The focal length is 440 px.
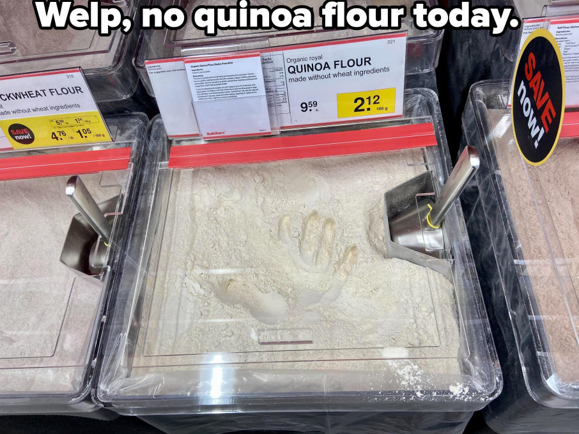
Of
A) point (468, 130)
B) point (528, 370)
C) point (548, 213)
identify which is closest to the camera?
point (528, 370)

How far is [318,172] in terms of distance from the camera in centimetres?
86

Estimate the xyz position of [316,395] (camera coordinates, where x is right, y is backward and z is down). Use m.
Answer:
(0.04, -0.64, 0.26)

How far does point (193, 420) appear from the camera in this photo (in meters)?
0.71

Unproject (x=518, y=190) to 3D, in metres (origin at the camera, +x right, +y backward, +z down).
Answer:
(0.40, -0.78, -0.05)

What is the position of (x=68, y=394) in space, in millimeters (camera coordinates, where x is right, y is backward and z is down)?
(-333, -668, 268)

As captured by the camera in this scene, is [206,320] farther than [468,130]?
No

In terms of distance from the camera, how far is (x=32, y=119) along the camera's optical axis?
821mm

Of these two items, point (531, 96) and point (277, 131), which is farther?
point (277, 131)

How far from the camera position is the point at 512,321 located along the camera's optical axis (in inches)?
26.9

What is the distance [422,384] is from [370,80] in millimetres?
488

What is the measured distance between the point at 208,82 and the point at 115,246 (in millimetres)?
335

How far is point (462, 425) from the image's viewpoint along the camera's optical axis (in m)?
0.72

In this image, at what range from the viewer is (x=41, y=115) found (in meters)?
0.82

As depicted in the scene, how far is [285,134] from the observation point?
866 millimetres

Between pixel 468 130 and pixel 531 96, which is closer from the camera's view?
pixel 531 96

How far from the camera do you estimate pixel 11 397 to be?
69 centimetres

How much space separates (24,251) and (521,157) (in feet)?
3.09

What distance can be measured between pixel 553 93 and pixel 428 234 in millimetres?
275

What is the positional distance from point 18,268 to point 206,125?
44 centimetres

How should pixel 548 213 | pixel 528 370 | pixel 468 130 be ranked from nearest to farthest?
pixel 528 370 → pixel 548 213 → pixel 468 130

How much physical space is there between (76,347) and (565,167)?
0.90m

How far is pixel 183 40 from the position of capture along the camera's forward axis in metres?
0.77
